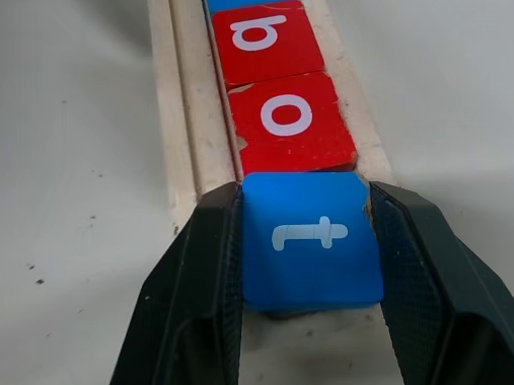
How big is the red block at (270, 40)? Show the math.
Physical span ≈ 2.8 cm
Edge pixels: (218, 51), (312, 33)
Span in the image = √((312 − 218)² + (51 − 33)²) = 96 px
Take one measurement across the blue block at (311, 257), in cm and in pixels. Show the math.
Physical span ≈ 3.0 cm
Edge pixels: (309, 173), (313, 309)
Span in the image = √((313 − 309)² + (309 − 173)²) = 136 px
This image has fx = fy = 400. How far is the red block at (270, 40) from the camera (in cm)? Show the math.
Depth = focal length × physical span / span in the image = 400 × 2.8 / 96 = 11.7 cm
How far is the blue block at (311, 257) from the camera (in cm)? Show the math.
Depth = focal length × physical span / span in the image = 400 × 3.0 / 136 = 8.8 cm
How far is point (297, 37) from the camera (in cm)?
11.6
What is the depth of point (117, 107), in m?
0.12
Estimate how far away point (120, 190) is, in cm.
11.0
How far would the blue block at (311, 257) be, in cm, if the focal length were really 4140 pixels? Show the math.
Depth = focal length × physical span / span in the image = 4140 × 3.0 / 136 = 91.3 cm
